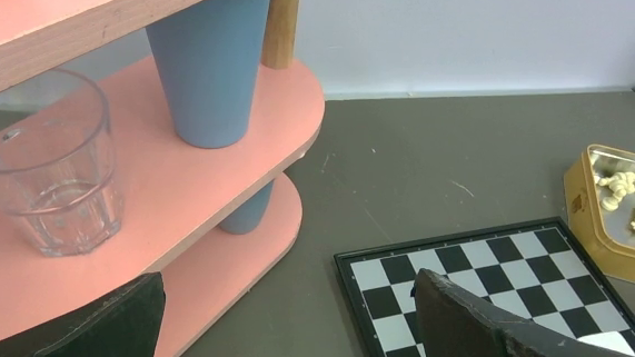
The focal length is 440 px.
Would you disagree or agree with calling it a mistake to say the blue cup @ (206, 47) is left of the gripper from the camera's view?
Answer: disagree
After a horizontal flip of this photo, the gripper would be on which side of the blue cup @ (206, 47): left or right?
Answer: left
